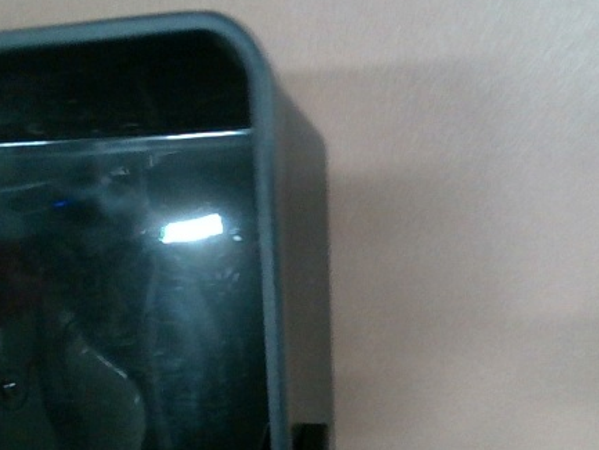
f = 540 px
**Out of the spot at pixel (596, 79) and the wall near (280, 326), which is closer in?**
wall near (280, 326)

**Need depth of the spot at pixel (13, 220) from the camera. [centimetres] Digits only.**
22.6

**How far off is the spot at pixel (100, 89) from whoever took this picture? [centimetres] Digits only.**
14.4

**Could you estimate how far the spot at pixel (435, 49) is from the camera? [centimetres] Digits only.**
19.3

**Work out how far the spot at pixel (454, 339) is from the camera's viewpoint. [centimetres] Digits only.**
20.9

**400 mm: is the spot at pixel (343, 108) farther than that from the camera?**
no

